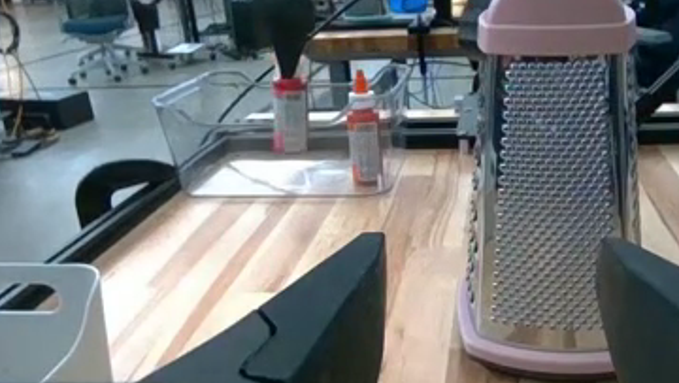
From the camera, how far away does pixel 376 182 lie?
0.660 meters

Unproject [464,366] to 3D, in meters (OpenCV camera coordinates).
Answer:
(0.077, 0.107, 0.370)

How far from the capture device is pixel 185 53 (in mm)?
4454

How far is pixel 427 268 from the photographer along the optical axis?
1.605 ft

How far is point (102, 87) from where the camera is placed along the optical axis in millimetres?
4677

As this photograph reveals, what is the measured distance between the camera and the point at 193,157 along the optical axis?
0.697m

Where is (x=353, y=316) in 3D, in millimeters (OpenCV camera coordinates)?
(2, 16, 82)

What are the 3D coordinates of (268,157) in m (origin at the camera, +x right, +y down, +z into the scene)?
(-0.074, -0.037, 0.683)

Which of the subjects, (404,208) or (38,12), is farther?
(38,12)

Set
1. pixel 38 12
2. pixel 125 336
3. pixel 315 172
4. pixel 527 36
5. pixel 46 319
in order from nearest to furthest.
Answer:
pixel 527 36, pixel 46 319, pixel 125 336, pixel 315 172, pixel 38 12

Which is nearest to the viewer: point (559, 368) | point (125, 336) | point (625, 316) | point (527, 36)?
point (625, 316)

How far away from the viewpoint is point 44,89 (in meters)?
4.207

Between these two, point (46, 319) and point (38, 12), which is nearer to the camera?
point (46, 319)

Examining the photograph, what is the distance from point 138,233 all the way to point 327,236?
0.617ft

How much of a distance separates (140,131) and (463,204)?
345.0 cm

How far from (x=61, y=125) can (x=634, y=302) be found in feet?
13.419

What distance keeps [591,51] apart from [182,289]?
0.361 m

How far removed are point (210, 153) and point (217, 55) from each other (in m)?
3.899

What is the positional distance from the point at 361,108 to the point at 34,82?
428.3cm

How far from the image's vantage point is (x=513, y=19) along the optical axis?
0.974ft

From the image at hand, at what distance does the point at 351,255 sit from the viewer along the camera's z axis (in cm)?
9.8

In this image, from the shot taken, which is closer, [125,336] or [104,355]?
[104,355]

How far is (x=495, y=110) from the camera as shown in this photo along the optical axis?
318 mm
